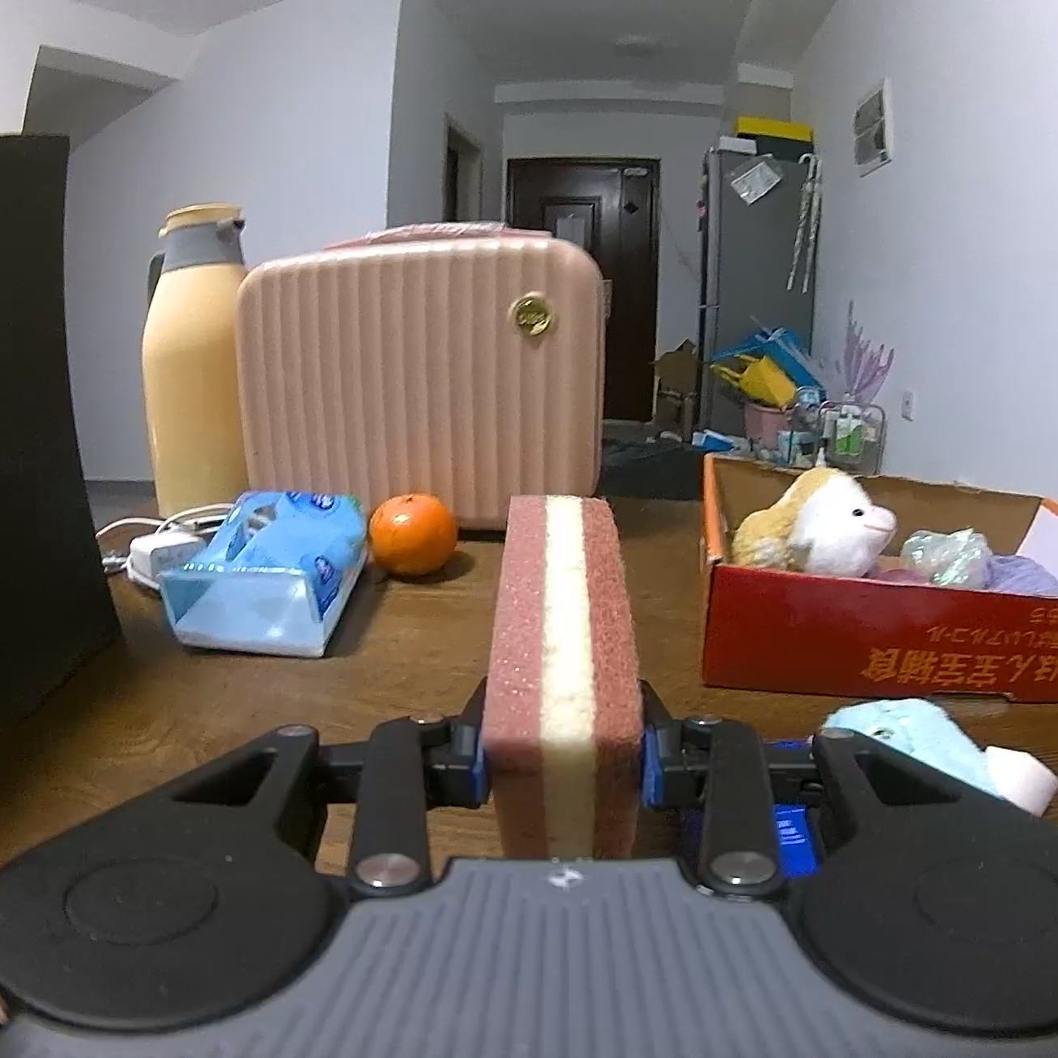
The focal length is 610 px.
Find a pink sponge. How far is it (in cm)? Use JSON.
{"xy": [562, 651], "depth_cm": 12.8}
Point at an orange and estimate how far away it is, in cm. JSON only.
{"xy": [413, 534], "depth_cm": 40.6}
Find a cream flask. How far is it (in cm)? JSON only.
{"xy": [192, 358], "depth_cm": 45.8}
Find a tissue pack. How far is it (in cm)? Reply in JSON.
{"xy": [271, 578], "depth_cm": 30.3}
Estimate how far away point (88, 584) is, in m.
0.291
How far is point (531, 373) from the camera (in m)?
0.431
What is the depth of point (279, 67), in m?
2.020
